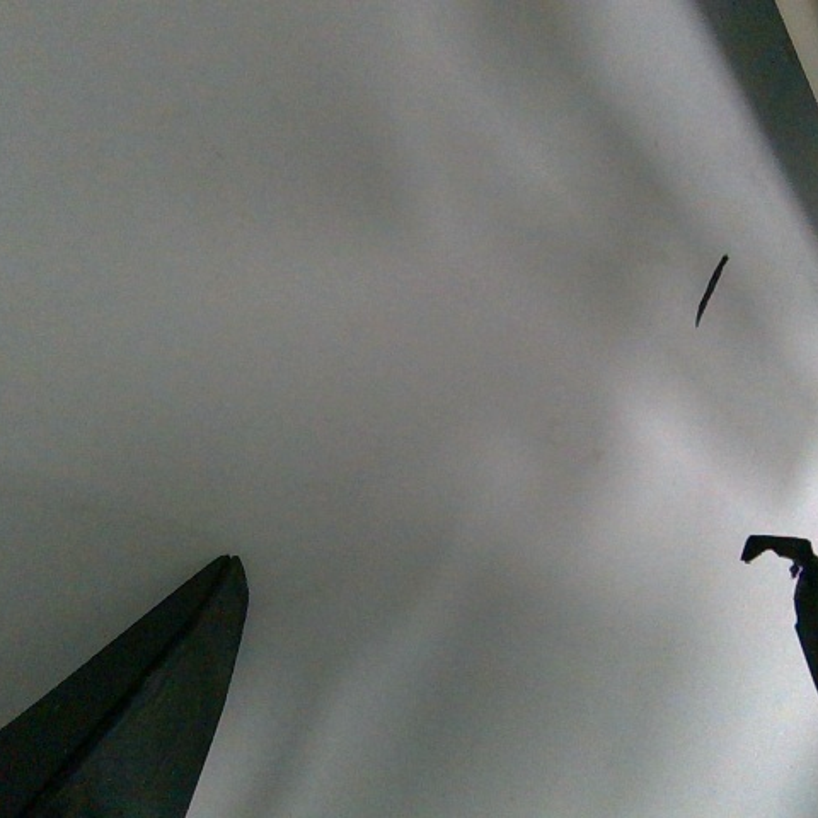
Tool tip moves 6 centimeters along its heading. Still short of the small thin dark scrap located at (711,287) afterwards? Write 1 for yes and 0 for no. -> 1
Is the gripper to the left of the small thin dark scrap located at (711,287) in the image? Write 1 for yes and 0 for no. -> 1
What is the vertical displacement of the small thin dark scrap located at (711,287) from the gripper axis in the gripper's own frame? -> Up: 0.9 centimeters.
